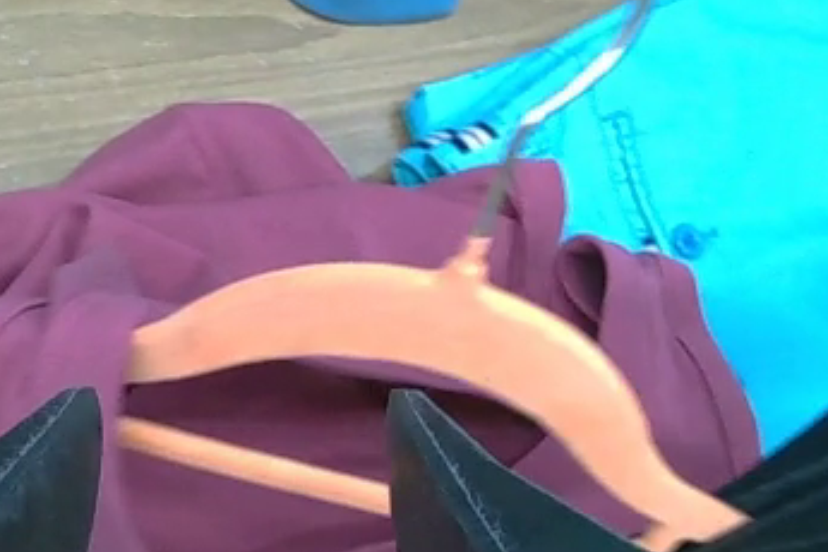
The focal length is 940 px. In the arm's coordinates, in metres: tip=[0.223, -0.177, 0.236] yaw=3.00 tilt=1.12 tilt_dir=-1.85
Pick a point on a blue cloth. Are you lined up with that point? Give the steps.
Blue cloth: at (759, 150)
Where the gripper would land, going straight down: (153, 448)
Error right in the picture ≈ 0.296 m
Error up in the picture ≈ 0.149 m
Picture right, in the arm's axes = (cos(yaw), sin(yaw)) = (cos(3.00), sin(3.00)) = (-0.990, 0.141)
Picture up, in the arm's axes = (-sin(yaw), cos(yaw)) = (-0.141, -0.990)
Move = error right × picture right + error up × picture up = 0.296 × (-0.990, 0.141) + 0.149 × (-0.141, -0.990) = (-0.314, -0.106) m
New position = tip + move = (0.223, -0.177) + (-0.314, -0.106) = (-0.091, -0.283) m
Distance to move = √((-0.314)² + (-0.106)²) = 0.331 m
Lined up (within 0.02 m)? 0.331 ≥ 0.02, so no
